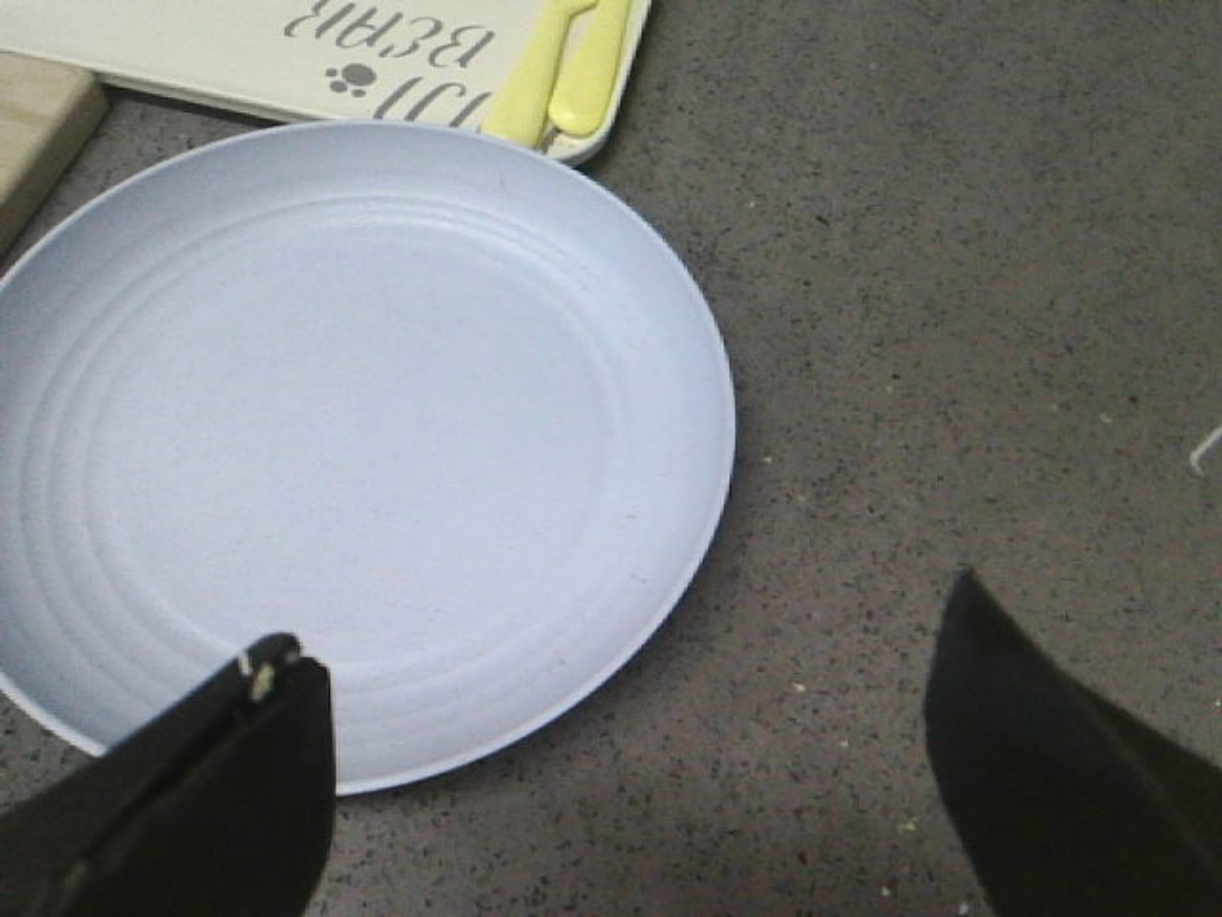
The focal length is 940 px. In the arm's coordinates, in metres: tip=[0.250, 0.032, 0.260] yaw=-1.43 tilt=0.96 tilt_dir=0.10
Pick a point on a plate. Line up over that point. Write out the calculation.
Plate: pixel (371, 390)
Where the gripper would land: (598, 892)
Offset right in the image ≈ -0.075 m
Offset up in the image ≈ 0.148 m
Image right, in the arm's axes = (cos(yaw), sin(yaw)) = (cos(-1.43), sin(-1.43)) = (0.140, -0.990)
Image up, in the arm's axes = (-sin(yaw), cos(yaw)) = (0.990, 0.140)
Move = offset right × image right + offset up × image up = -0.075 × (0.140, -0.990) + 0.148 × (0.990, 0.140) = (0.136, 0.095) m
New position = tip + move = (0.250, 0.032) + (0.136, 0.095) = (0.386, 0.127) m
Distance to move = √(0.136² + 0.095²) = 0.166 m
Lined up before the move (within 0.02 m)? 0.166 ≥ 0.02, so no
